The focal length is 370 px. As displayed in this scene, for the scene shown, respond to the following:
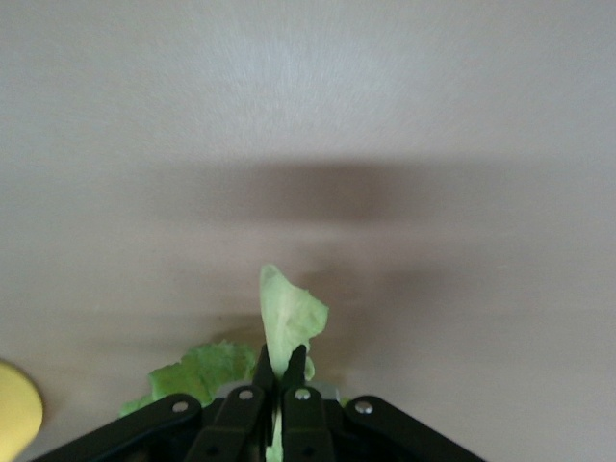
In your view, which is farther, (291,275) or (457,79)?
(291,275)

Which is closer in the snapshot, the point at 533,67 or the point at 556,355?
the point at 533,67

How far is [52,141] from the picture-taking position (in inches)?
7.08

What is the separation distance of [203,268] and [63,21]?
0.423 ft

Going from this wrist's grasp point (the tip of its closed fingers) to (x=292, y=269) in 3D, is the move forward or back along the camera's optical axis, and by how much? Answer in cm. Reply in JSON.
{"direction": "forward", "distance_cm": 2.7}

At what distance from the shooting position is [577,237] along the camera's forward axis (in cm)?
18.0

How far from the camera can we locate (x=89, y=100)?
17.4cm

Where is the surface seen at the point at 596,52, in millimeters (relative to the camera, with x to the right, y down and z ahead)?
(123, -77, 159)

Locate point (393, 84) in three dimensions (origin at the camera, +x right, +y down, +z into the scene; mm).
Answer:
(37, -66, 166)

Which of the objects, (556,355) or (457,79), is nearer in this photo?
(457,79)

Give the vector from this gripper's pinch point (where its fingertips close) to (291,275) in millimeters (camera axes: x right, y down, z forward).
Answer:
(1, -38, 28)

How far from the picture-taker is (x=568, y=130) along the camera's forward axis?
167mm

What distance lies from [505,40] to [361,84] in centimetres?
6.4

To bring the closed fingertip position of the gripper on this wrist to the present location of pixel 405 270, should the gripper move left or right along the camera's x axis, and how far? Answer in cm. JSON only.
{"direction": "right", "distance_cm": 5.9}

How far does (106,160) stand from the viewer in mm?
181

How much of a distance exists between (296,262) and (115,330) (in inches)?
4.34

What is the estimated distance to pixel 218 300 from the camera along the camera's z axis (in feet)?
0.648

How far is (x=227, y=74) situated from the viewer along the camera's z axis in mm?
168

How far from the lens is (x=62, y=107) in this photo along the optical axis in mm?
175

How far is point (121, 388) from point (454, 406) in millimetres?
191

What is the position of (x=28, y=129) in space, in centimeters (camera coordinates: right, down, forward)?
(-13.7, -5.0, 17.9)

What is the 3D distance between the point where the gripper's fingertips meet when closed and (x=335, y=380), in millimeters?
54

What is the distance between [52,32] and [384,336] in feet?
0.709

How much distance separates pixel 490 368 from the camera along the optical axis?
200 mm

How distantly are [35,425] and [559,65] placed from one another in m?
0.331
